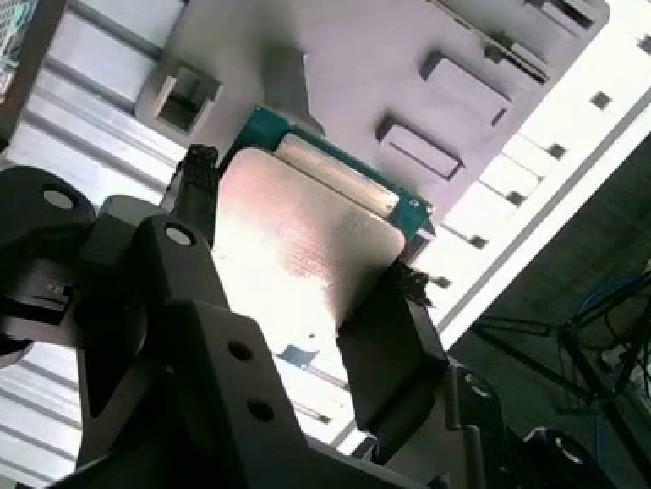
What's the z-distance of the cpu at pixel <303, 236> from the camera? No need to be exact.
14 centimetres
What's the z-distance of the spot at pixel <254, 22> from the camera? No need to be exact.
41 centimetres
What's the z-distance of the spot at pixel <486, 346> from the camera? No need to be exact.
156 centimetres
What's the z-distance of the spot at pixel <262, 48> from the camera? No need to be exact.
42 centimetres
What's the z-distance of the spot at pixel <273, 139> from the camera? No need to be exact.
14 centimetres
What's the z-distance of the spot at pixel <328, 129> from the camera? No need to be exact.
44 centimetres
